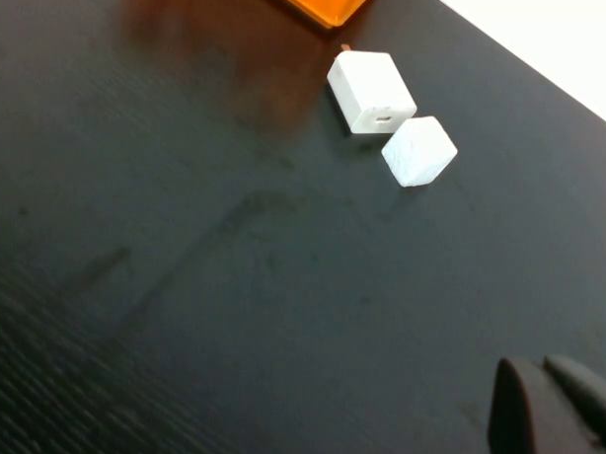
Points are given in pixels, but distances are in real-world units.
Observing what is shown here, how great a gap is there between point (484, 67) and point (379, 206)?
0.23m

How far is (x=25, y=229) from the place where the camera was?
297 mm

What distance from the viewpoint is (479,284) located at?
39.6 cm

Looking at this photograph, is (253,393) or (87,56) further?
(87,56)

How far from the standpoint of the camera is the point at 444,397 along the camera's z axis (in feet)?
1.11

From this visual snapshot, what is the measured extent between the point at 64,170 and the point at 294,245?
13.4 cm

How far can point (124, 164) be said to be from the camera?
341 mm

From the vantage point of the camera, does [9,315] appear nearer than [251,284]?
Yes

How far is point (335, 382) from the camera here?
1.035ft

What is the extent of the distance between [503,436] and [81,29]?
367 millimetres

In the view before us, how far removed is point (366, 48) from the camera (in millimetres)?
497

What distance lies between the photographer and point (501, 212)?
0.45m

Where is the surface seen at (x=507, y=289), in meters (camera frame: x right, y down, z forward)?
(0.138, 0.042, 0.404)

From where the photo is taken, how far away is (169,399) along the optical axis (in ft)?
0.91

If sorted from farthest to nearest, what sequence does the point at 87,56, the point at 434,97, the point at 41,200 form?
the point at 434,97
the point at 87,56
the point at 41,200

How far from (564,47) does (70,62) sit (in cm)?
44.3

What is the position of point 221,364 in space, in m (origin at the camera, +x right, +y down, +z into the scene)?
(-0.041, 0.069, 0.297)

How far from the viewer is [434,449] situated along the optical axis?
317mm

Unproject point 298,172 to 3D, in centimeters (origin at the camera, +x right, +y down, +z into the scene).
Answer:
(-0.3, -3.6, 39.0)

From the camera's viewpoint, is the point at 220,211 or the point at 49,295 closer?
the point at 49,295

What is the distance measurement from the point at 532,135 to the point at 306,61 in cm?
21.0

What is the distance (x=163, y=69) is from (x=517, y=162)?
28.7cm

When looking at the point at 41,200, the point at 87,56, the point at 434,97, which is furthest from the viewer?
the point at 434,97
